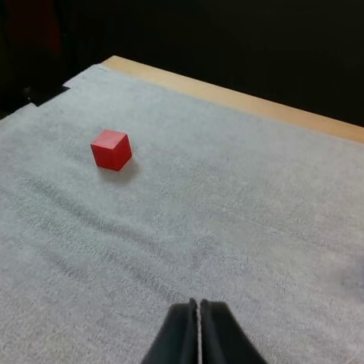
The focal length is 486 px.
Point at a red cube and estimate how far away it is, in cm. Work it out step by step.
Location: (112, 149)
Edges: (90, 146), (131, 154)
Apparent size = sqrt((131 - 90)**2 + (154 - 146)**2) = 42 px
True size ~ 6.0 cm
Distance = focal length * true size / apparent size = 486 * 6.0 / 42 = 69.4 cm
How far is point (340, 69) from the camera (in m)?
0.948
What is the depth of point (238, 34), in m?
1.030
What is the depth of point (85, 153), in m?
0.721
